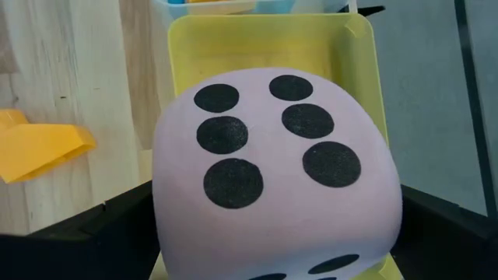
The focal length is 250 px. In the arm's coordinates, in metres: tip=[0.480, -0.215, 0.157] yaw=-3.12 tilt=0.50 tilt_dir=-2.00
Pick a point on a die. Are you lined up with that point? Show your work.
Die: at (271, 187)
Where the gripper would land: (273, 184)
Offset right in the picture ≈ -0.013 m
Offset up in the picture ≈ 0.002 m
Picture right, in the arm's axes = (cos(yaw), sin(yaw)) = (cos(-3.12), sin(-3.12)) = (-1.000, -0.022)
Picture up, in the arm's axes = (-sin(yaw), cos(yaw)) = (0.022, -1.000)
Move = offset right * picture right + offset up * picture up = -0.013 * (-1.000, -0.022) + 0.002 * (0.022, -1.000) = (0.013, -0.002) m
New position = tip + move = (0.480, -0.215) + (0.013, -0.002) = (0.493, -0.217) m
Distance to move = sqrt(0.013^2 + (-0.002)^2) = 0.013 m
Lined up (within 0.02 m)? 0.013 < 0.02, so yes
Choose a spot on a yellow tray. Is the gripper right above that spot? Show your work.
Yellow tray: at (233, 47)
Where the gripper would land: (273, 184)
Offset right in the picture ≈ 0.007 m (measured parallel to the ground, though from here the point appears left of the landing spot)
Offset up in the picture ≈ 0.129 m
Picture right, in the arm's axes = (cos(yaw), sin(yaw)) = (cos(-3.12), sin(-3.12)) = (-1.000, -0.022)
Picture up, in the arm's axes = (-sin(yaw), cos(yaw)) = (0.022, -1.000)
Move = offset right * picture right + offset up * picture up = 0.007 * (-1.000, -0.022) + 0.129 * (0.022, -1.000) = (-0.004, -0.129) m
New position = tip + move = (0.480, -0.215) + (-0.004, -0.129) = (0.476, -0.344) m
Distance to move = sqrt((-0.004)^2 + (-0.129)^2) = 0.129 m
Lined up (within 0.02 m)? 0.129 >= 0.02, so no
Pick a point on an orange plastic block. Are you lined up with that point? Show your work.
Orange plastic block: at (39, 148)
Where the gripper would land: (273, 184)
Offset right in the picture ≈ -0.155 m
Offset up in the picture ≈ 0.020 m
Picture right, in the arm's axes = (cos(yaw), sin(yaw)) = (cos(-3.12), sin(-3.12)) = (-1.000, -0.022)
Picture up, in the arm's axes = (-sin(yaw), cos(yaw)) = (0.022, -1.000)
Move = offset right * picture right + offset up * picture up = -0.155 * (-1.000, -0.022) + 0.020 * (0.022, -1.000) = (0.155, -0.017) m
New position = tip + move = (0.480, -0.215) + (0.155, -0.017) = (0.635, -0.232) m
Distance to move = sqrt(0.155^2 + (-0.017)^2) = 0.156 m
Lined up (within 0.02 m)? 0.156 >= 0.02, so no
